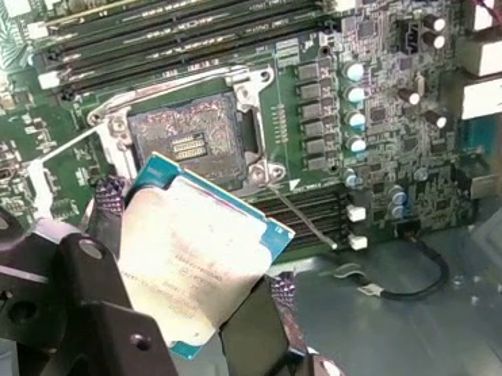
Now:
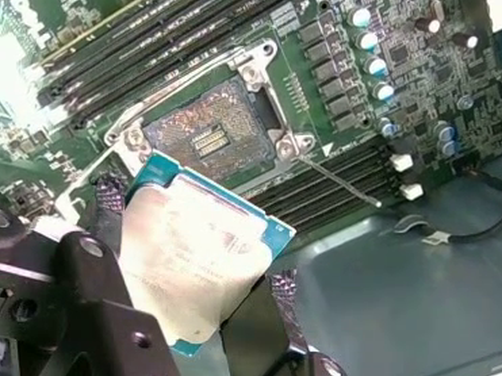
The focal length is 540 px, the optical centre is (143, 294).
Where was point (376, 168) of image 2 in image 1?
[332, 213]
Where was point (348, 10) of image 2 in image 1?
[345, 61]
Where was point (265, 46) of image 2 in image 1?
[264, 72]
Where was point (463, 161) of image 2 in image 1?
[406, 226]
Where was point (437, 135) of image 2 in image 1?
[391, 197]
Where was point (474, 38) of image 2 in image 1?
[443, 119]
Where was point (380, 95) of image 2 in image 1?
[353, 147]
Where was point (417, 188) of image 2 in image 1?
[363, 240]
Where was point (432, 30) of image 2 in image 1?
[411, 101]
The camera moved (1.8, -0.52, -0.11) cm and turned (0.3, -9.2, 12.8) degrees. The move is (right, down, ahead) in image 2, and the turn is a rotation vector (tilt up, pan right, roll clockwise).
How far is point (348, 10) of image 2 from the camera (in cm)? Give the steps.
Same point in image 1: (345, 61)
Lens distortion: too large to triangulate
Depth by eye ≈ 26.1 cm
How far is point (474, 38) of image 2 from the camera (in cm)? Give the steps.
Same point in image 1: (443, 119)
Lens distortion: too large to triangulate
Depth by eye ≈ 26.0 cm
